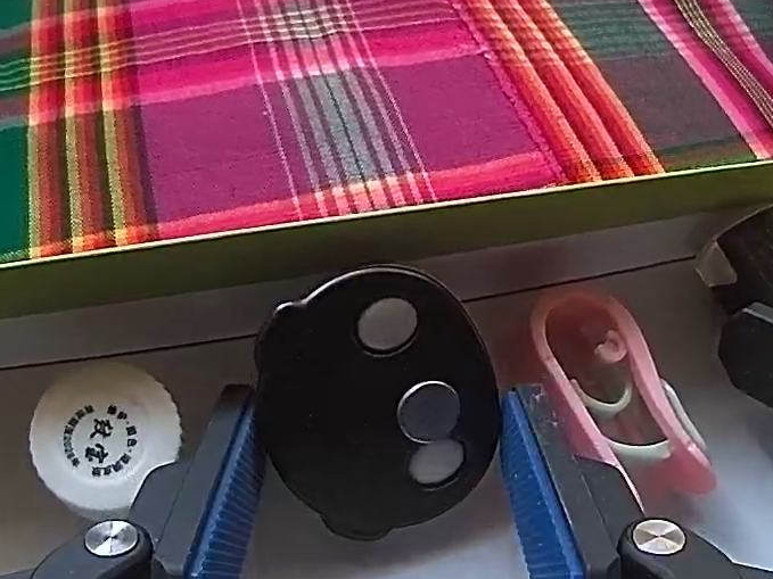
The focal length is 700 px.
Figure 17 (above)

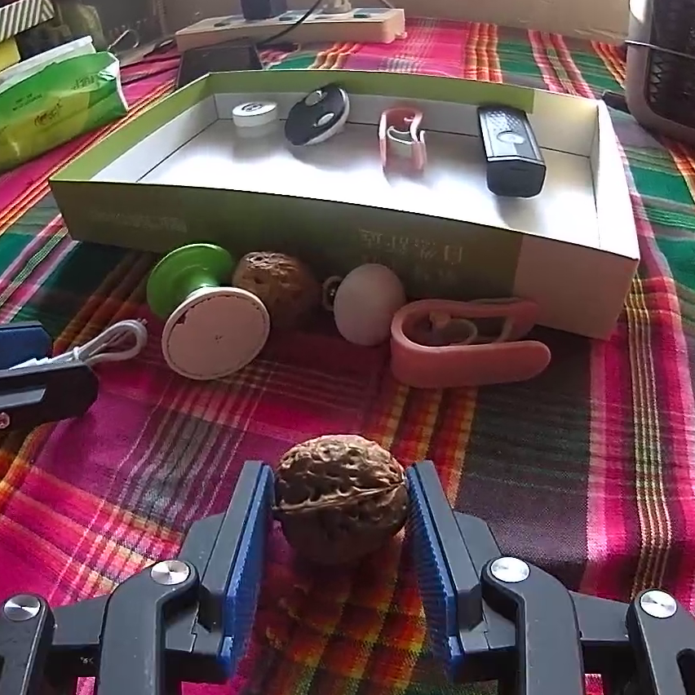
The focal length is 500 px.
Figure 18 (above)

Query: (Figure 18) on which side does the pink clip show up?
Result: Right.
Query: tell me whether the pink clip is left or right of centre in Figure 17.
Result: Right.
